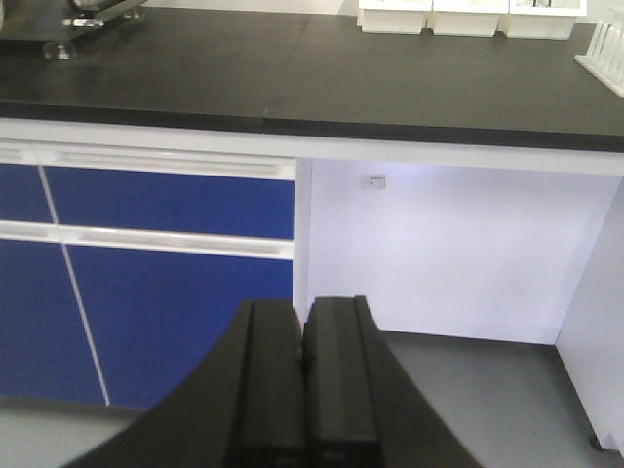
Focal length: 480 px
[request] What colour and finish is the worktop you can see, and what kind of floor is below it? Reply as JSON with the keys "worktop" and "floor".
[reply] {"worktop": "dark, smooth", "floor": "plain grey"}
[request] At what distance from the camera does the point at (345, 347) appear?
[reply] ~9.5 centimetres.
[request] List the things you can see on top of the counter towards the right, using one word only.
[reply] Trays
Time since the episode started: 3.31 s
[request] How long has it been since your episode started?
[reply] 3.31 seconds
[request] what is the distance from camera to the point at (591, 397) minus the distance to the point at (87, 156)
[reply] ~30.3 centimetres.
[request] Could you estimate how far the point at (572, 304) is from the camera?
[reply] ~113.4 centimetres.
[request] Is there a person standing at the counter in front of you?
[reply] No, nobody is standing at the counter.
